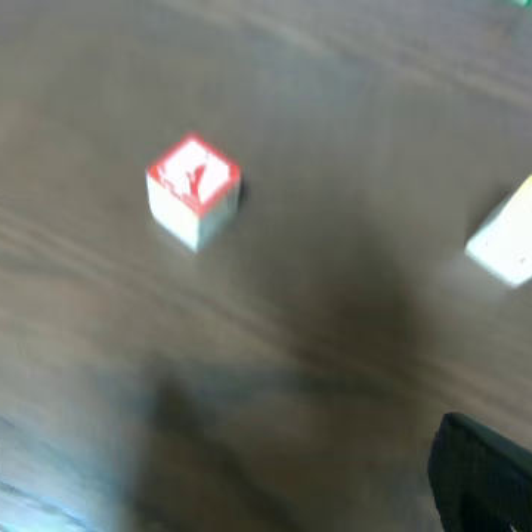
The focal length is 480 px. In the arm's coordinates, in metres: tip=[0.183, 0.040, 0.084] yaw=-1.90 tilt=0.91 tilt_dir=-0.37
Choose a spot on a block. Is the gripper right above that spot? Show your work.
Block: pixel (523, 238)
Going straight down, the gripper lands at: (189, 466)
Gap right in the picture ≈ 0.139 m
Gap up in the picture ≈ 0.090 m
Picture right, in the arm's axes = (cos(yaw), sin(yaw)) = (cos(-1.90), sin(-1.90)) = (-0.323, -0.946)
Picture up, in the arm's axes = (-sin(yaw), cos(yaw)) = (0.946, -0.323)
Move = gap right × picture right + gap up × picture up = 0.139 × (-0.323, -0.946) + 0.090 × (0.946, -0.323) = (0.040, -0.161) m
Target = tip + move = (0.183, 0.040) + (0.040, -0.161) = (0.223, -0.121) m
Length of the move = √(0.040² + (-0.161)²) = 0.166 m
Lined up (within 0.02 m)? 0.166 ≥ 0.02, so no
